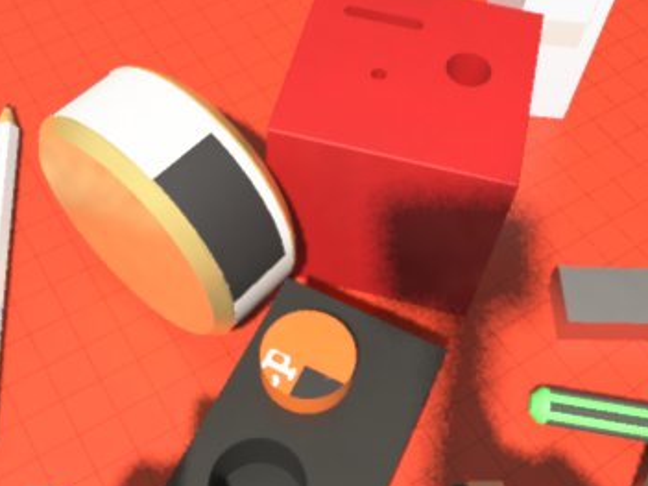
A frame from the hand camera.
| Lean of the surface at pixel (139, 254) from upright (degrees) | 0° |
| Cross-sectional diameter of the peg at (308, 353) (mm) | 25 millimeters |
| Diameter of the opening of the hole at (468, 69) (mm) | 14 millimeters |
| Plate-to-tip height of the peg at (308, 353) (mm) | 10 millimeters |
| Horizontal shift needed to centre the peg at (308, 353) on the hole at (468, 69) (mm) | 94 millimeters |
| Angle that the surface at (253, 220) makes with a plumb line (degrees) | 33° |
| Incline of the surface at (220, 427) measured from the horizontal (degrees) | 0° |
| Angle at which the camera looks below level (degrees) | 59° |
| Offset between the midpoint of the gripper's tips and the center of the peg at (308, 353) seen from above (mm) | 56 millimeters |
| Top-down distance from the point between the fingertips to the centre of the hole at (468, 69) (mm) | 148 millimeters |
